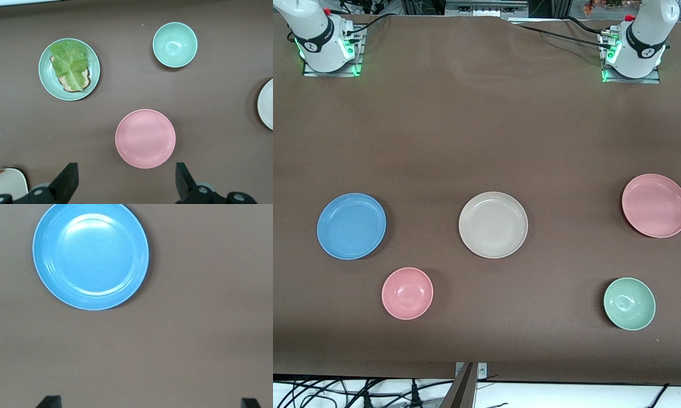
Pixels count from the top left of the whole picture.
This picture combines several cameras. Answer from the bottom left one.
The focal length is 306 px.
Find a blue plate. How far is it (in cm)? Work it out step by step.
Location: (90, 252)
Opposite edges: (32, 251), (149, 251)
Span in the image = 149 − 32 = 117 px
Actual span ≈ 20.1 cm
Depth = focal length × actual span ÷ span in the image = 306 × 20.1 ÷ 117 = 52.6 cm
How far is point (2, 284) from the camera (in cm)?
55.5
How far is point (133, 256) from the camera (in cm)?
53.5
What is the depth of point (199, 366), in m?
0.582
